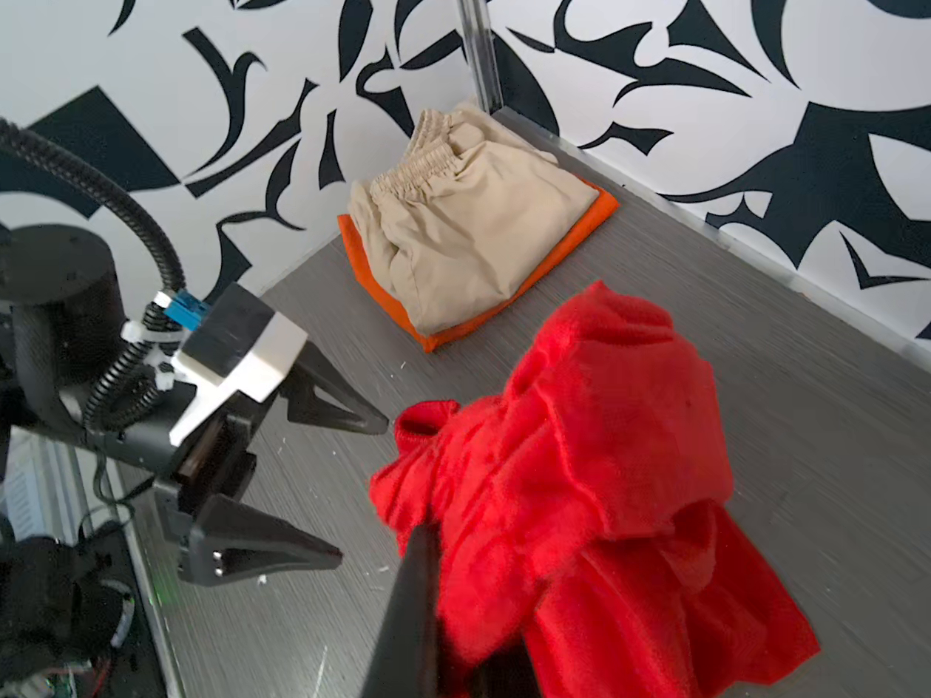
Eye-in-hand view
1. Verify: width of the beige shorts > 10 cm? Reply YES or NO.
YES
